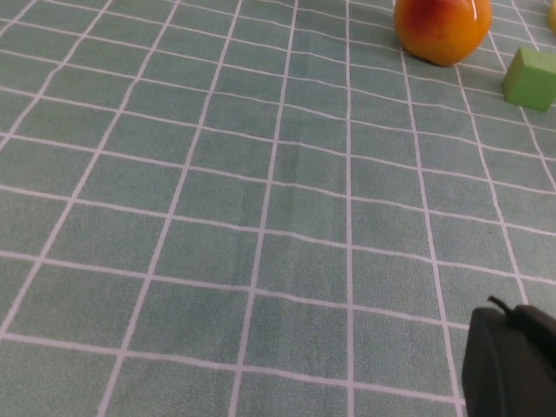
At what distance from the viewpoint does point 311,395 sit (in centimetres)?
21.6

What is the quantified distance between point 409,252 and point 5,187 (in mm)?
209

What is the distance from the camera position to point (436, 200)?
319 mm

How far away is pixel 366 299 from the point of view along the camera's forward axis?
25.5 centimetres

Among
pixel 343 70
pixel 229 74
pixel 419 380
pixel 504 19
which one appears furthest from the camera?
pixel 504 19

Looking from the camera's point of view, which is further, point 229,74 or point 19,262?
point 229,74

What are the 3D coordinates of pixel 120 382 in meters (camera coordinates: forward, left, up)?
(0.206, 0.061, -0.068)

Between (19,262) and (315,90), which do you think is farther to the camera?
(315,90)

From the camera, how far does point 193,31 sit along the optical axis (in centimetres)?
40.9

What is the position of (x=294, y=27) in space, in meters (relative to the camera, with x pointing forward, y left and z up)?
(0.444, -0.014, 0.153)

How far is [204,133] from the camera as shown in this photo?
32.4 centimetres

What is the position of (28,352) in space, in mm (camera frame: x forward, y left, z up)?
(209, 97, -56)

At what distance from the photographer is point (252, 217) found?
28.1cm

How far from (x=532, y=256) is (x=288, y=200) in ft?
0.477

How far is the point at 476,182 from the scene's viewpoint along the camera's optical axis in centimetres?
33.8

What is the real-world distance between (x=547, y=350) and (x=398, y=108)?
310 millimetres

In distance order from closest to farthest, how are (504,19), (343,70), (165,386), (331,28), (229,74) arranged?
1. (165,386)
2. (229,74)
3. (343,70)
4. (331,28)
5. (504,19)

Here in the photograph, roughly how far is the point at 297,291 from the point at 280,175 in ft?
0.273

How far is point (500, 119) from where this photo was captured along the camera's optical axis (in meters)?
0.399

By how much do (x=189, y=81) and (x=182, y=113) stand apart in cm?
3.7

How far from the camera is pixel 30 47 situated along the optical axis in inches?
13.94

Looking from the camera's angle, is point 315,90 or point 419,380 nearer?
point 419,380

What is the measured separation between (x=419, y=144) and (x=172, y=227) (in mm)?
184
